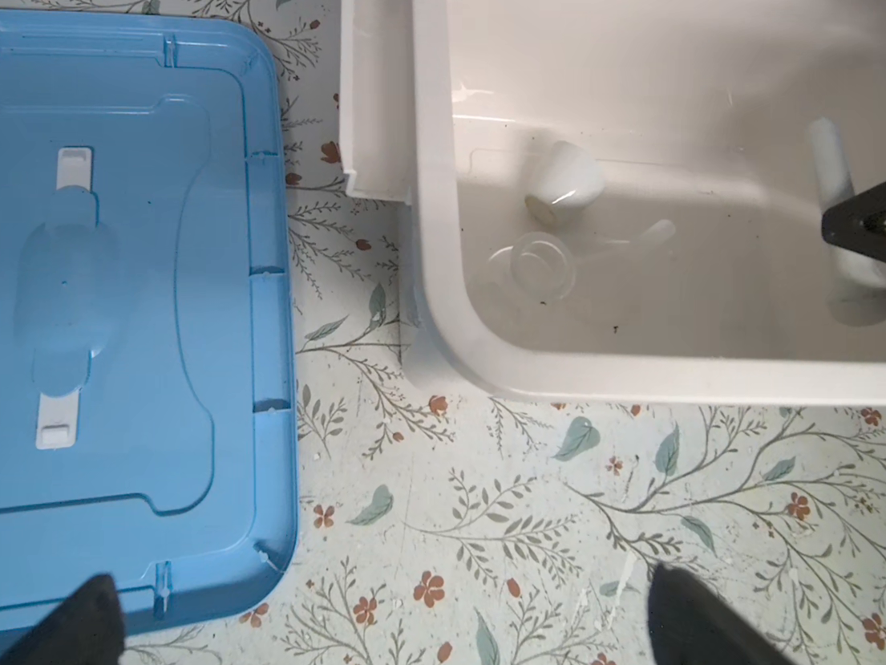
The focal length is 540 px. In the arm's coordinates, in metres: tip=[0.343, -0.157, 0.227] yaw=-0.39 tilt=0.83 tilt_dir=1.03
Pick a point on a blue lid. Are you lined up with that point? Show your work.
Blue lid: at (17, 330)
Where the gripper would land, going straight down: (317, 540)
Error right in the picture ~ -0.166 m
Error up in the picture ~ 0.101 m
Picture right, in the arm's axes = (cos(yaw), sin(yaw)) = (cos(-0.39), sin(-0.39)) = (0.925, -0.380)
Picture up, in the arm's axes = (-sin(yaw), cos(yaw)) = (0.380, 0.925)
Move = error right * picture right + error up * picture up = -0.166 * (0.925, -0.380) + 0.101 * (0.380, 0.925) = (-0.115, 0.157) m
Target = tip + move = (0.343, -0.157) + (-0.115, 0.157) = (0.228, 0.000) m
Length of the move = sqrt((-0.115)**2 + 0.157**2) = 0.195 m
Lined up (within 0.02 m)? 0.195 >= 0.02, so no
